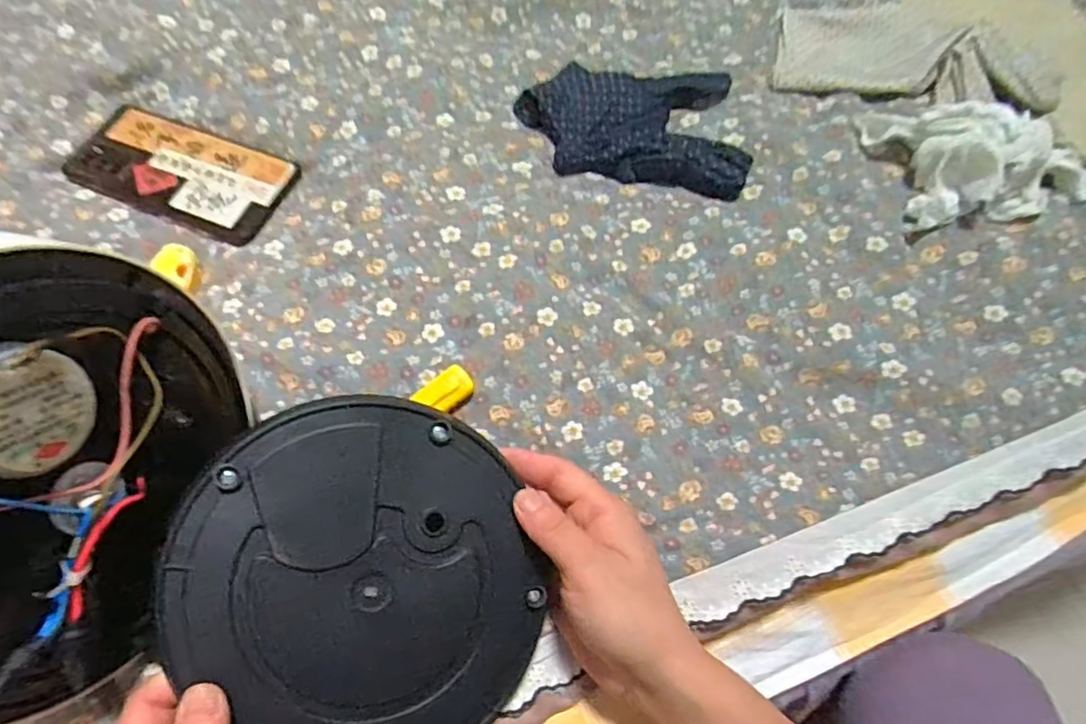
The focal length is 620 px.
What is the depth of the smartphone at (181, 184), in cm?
44.7
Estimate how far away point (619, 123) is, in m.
0.419
